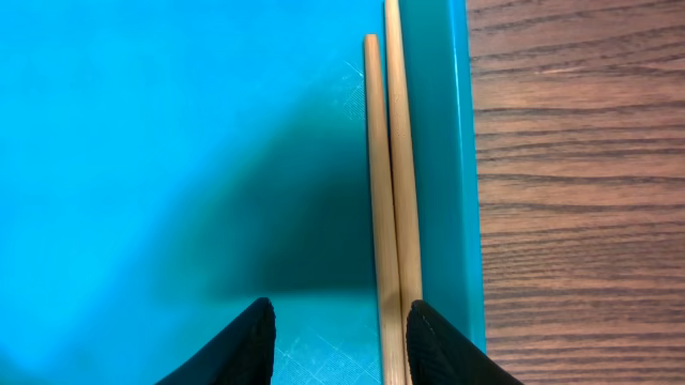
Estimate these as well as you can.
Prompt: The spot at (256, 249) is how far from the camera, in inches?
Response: About 4.5 in

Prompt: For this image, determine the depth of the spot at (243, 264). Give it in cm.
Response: About 11.5 cm

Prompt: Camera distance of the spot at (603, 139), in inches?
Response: About 4.5 in

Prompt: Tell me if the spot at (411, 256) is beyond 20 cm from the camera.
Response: No

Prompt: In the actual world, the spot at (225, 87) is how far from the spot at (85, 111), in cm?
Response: About 4.8 cm

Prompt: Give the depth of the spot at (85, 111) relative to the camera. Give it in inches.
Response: About 4.5 in

